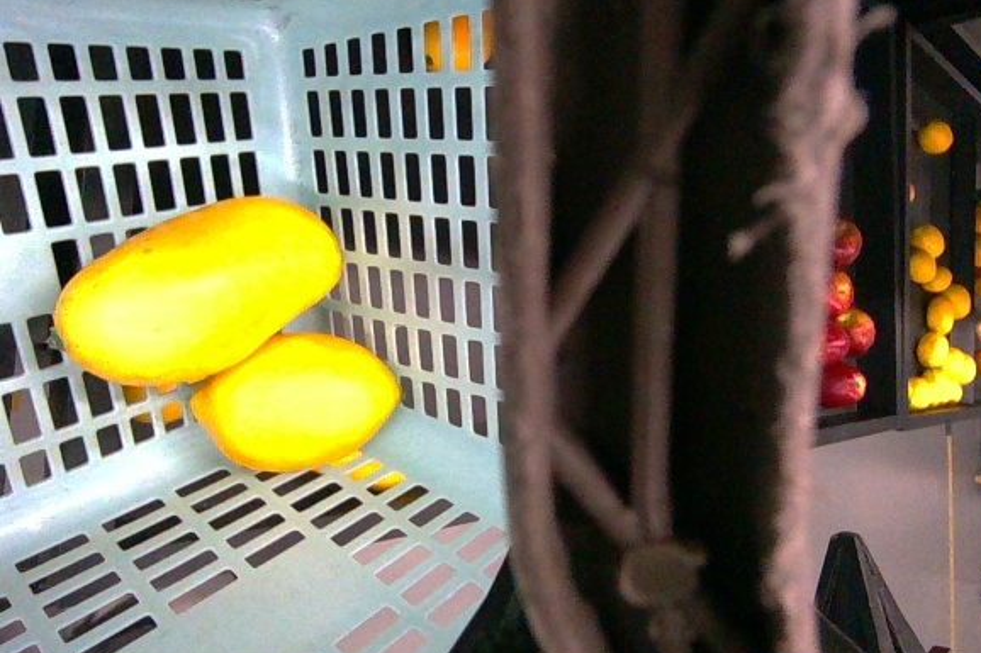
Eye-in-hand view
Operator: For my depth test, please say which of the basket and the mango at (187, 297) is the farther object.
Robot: basket
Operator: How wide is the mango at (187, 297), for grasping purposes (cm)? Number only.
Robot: 6.1
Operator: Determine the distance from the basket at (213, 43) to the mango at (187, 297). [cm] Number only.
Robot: 12.0
